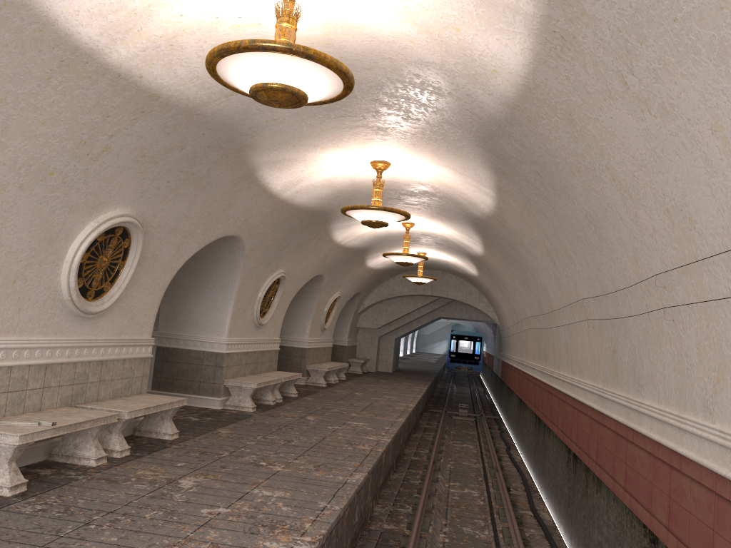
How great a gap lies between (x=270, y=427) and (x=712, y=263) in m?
7.38

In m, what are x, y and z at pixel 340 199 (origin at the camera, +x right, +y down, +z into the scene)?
(-0.43, -1.31, 11.08)

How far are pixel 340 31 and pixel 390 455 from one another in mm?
6482

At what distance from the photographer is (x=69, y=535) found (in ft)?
14.4

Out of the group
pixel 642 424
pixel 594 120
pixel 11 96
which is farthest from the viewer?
pixel 642 424

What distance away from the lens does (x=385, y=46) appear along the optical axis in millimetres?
5307

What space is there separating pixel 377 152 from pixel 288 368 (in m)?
9.65

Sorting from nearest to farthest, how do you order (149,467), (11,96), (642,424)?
(11,96) → (642,424) → (149,467)

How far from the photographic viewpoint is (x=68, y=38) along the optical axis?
14.8 feet

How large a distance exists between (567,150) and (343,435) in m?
5.92

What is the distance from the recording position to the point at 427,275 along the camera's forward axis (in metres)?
23.3

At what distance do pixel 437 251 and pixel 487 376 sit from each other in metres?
19.8

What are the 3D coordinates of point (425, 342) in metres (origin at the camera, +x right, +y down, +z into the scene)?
(5.70, 6.58, 60.50)

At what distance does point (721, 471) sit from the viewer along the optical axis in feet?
11.6

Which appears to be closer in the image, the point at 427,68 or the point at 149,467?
the point at 427,68

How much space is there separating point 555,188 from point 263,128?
3.30 metres

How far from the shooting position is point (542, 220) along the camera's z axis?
7.37 m

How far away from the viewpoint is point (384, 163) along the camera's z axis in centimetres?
901

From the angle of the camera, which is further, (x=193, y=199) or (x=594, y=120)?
(x=193, y=199)

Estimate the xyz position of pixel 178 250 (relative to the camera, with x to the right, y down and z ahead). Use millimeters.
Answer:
(-2484, -317, 8392)

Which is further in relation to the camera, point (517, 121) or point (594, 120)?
point (517, 121)

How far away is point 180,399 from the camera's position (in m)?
8.09

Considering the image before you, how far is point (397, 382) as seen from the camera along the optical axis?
807 inches
